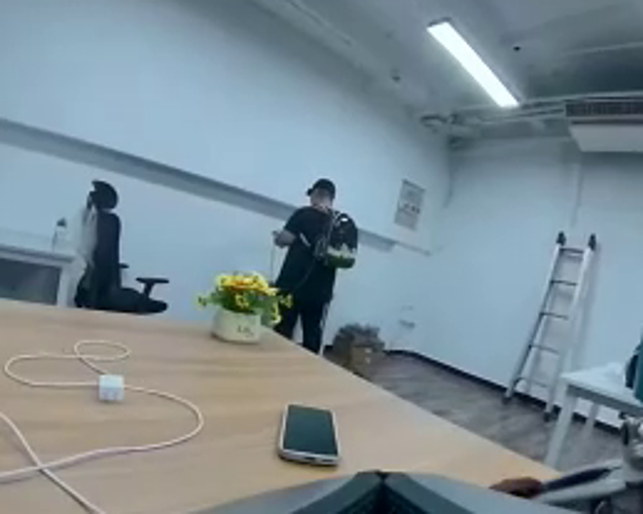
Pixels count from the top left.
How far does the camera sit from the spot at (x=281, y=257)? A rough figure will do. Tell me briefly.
Maybe 3.6m.
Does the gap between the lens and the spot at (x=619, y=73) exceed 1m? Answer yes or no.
yes
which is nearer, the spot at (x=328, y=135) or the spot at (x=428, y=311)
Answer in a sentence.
That's the spot at (x=328, y=135).
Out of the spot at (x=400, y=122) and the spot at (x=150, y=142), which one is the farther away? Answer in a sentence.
The spot at (x=400, y=122) is the farther one.
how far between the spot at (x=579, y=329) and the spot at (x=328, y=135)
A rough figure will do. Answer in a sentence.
I'd say 3.2m.
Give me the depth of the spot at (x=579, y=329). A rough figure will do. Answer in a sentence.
The spot at (x=579, y=329) sits about 3.1m away.
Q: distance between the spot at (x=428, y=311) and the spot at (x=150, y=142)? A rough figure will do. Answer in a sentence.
It's about 3.6m.
